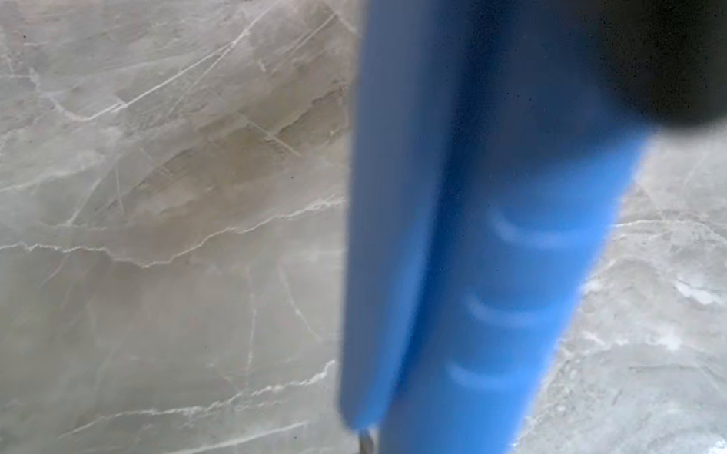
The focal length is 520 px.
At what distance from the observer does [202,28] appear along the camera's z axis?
1.150 feet

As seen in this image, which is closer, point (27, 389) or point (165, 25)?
point (27, 389)

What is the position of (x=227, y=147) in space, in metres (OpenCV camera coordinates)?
(-0.079, -0.045, 0.309)

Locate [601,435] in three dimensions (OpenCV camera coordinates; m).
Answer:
(0.110, 0.089, 0.237)

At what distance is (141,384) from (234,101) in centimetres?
15.9

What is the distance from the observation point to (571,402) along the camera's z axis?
243 millimetres

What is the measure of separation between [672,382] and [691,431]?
2.1cm

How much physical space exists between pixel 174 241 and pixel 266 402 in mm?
95

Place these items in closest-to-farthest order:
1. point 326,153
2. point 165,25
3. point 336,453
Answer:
point 336,453, point 326,153, point 165,25

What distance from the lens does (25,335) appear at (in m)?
0.265

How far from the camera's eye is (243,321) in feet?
0.868

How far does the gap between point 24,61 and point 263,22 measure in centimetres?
15.0

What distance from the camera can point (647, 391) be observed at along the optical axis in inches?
9.58

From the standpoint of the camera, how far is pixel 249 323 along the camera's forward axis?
0.264 m

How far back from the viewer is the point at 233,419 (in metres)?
0.245

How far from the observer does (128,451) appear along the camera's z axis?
0.242 meters

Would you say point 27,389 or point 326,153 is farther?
point 326,153

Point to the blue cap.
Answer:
(502, 260)
